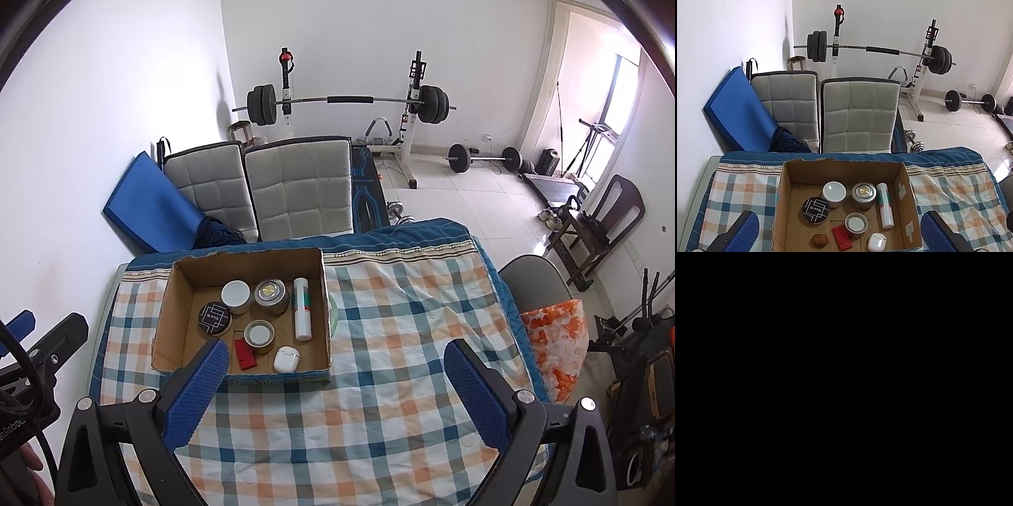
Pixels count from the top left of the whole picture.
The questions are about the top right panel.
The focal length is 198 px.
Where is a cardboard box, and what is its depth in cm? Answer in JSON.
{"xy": [911, 218], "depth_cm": 45.8}
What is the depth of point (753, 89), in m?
0.869
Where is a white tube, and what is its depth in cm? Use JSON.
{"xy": [884, 205], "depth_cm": 52.4}
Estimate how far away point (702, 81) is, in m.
0.567
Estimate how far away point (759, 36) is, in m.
1.017
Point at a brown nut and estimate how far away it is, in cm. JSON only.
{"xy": [819, 240], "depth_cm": 45.3}
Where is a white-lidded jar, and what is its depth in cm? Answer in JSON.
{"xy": [834, 192], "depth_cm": 53.7}
